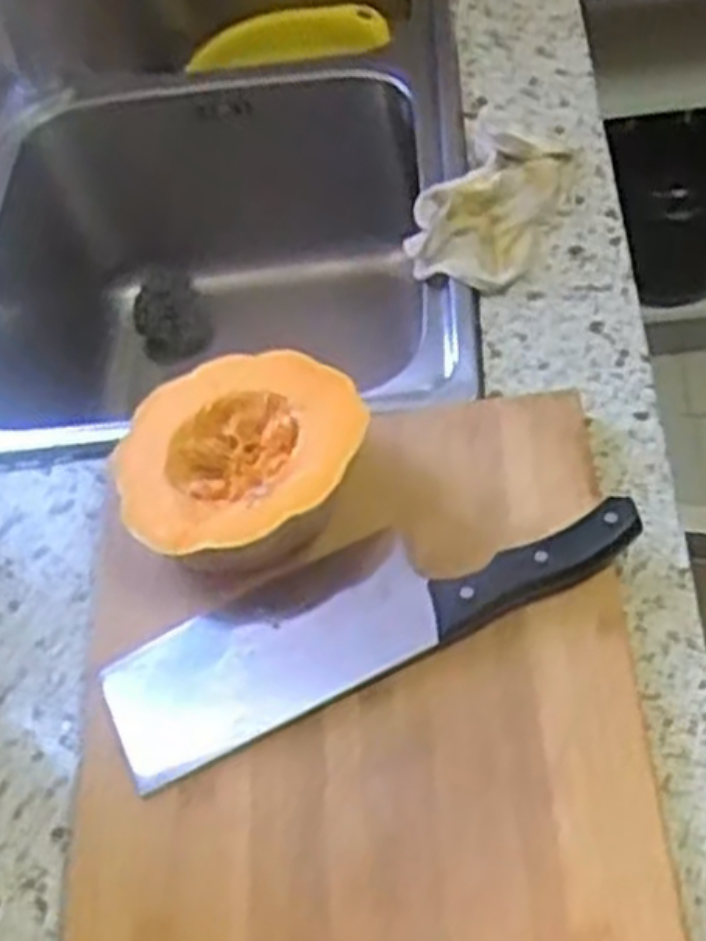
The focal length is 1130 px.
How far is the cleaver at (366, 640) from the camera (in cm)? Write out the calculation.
Edge pixels: (122, 754), (633, 500)
Actual size ≈ 31.1 cm
Size in pixels = √((633 - 122)² + (754 - 500)²) = 571 px
Distance from the camera = focal length · actual size / size in pixels = 1130 · 31.1 / 571 = 61.5 cm
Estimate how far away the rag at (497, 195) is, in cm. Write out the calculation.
Edge pixels: (515, 129), (463, 285)
Actual size ≈ 11.8 cm
Size in pixels = √((515 - 463)² + (285 - 129)²) = 164 px
Distance from the camera = focal length · actual size / size in pixels = 1130 · 11.8 / 164 = 81.3 cm
